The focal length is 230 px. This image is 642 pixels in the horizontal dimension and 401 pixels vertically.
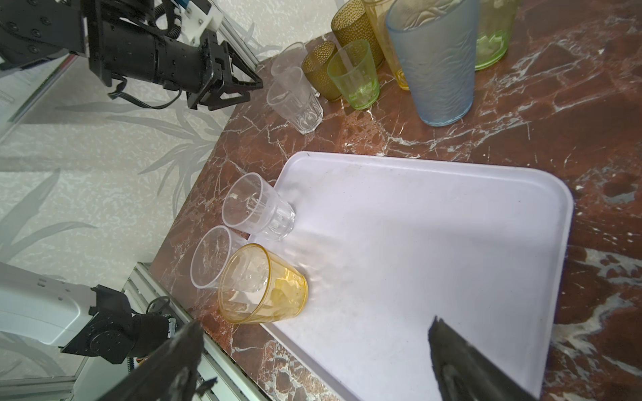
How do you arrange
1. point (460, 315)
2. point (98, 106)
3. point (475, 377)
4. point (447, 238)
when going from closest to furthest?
point (475, 377) < point (460, 315) < point (447, 238) < point (98, 106)

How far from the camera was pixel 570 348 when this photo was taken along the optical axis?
0.181 metres

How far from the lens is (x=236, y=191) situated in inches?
14.06

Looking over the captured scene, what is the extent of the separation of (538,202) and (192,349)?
0.298m

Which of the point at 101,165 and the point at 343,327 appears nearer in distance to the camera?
the point at 343,327

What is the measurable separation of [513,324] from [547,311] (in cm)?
2.6

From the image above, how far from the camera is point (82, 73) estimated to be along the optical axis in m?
0.518

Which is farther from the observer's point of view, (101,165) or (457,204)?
(101,165)

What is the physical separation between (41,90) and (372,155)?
0.635 meters

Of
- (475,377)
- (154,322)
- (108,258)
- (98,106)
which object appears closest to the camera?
(475,377)

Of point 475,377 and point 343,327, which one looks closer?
point 475,377

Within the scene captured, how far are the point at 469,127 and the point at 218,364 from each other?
1.556 feet

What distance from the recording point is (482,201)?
25.2 centimetres

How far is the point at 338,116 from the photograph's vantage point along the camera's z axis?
17.41 inches

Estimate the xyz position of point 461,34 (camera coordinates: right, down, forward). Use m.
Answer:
(0.134, -0.149, 0.225)

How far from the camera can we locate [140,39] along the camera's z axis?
258 mm

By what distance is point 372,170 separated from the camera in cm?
34.4

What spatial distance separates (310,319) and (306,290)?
0.113 feet

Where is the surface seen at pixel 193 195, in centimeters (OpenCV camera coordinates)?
(-35.8, -1.2, 62.7)

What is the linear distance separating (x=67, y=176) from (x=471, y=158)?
0.816 m

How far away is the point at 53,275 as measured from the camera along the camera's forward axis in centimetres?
51.5

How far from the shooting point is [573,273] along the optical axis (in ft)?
0.648

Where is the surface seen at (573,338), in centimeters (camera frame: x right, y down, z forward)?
(19.5, 10.1, 18.3)
